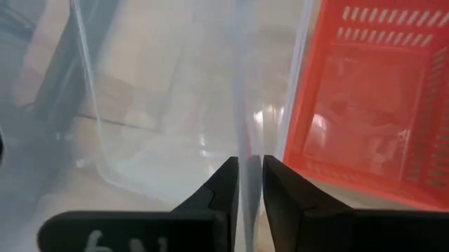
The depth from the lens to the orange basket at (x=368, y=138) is 25.2 centimetres.
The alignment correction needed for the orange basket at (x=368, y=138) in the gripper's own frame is 14.8 centimetres to the right and 4.6 centimetres down.
